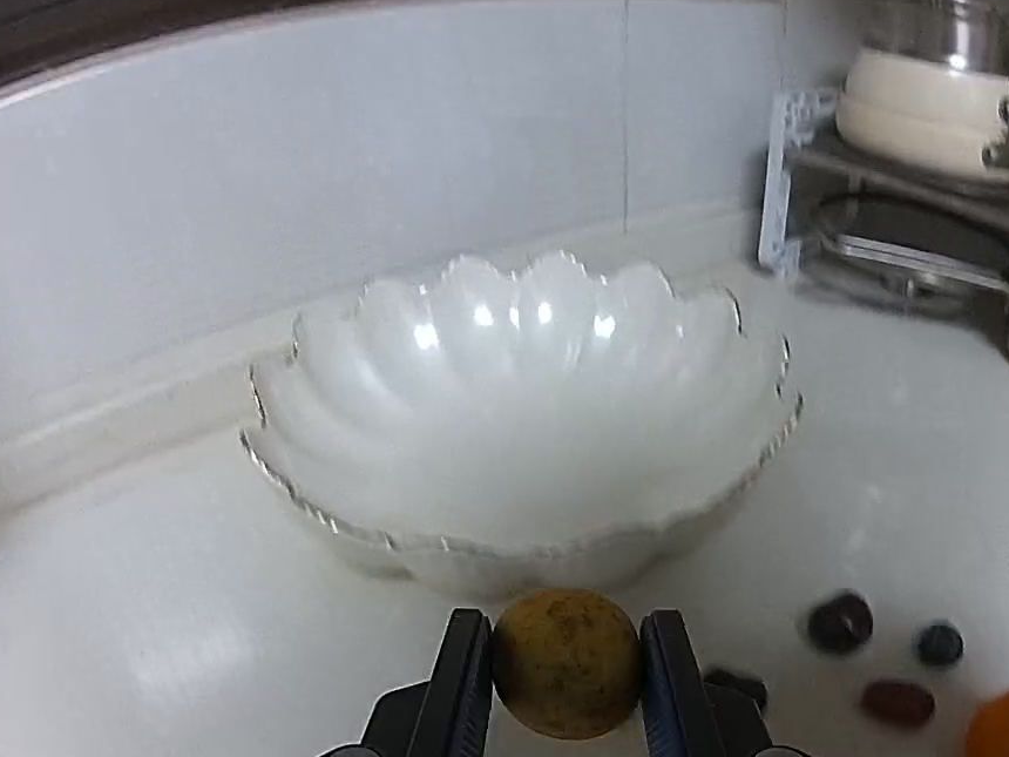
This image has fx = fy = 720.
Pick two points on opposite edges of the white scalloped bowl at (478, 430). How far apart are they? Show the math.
Real size ≈ 26.3 cm
Edge pixels: (243, 436), (798, 414)
Apparent size = √((798 - 243)² + (436 - 414)²) = 555 px
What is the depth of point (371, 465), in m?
0.393
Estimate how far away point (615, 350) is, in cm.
46.0
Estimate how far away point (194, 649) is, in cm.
29.8
